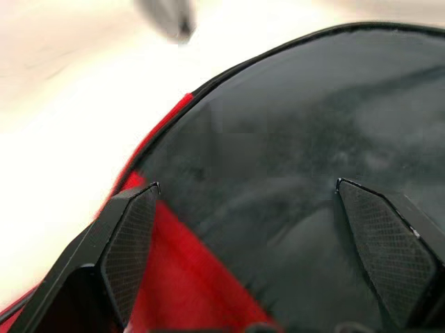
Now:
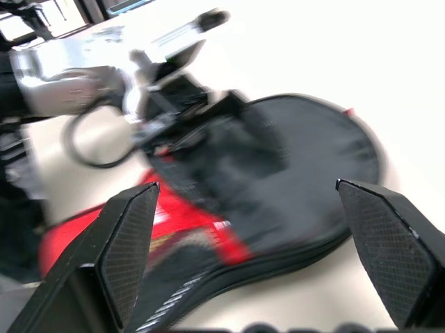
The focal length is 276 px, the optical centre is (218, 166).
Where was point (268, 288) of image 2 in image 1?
out of view
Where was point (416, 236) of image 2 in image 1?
on the gripper
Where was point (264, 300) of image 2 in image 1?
out of view
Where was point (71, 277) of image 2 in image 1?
on the gripper
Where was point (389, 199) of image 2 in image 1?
on the gripper
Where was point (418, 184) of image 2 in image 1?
out of view
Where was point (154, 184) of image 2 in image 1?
on the gripper
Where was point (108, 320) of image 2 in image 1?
on the gripper
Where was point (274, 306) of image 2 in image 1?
out of view
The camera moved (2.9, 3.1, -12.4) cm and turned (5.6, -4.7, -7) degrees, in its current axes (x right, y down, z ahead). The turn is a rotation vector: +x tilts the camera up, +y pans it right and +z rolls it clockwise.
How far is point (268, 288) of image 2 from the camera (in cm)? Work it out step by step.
Match in image 1: out of view, so can't triangulate
Depth by eye: about 18.1 cm
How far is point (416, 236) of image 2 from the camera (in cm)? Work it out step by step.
Match in image 1: it moves with the camera, so can't triangulate
Depth by eye: about 6.4 cm
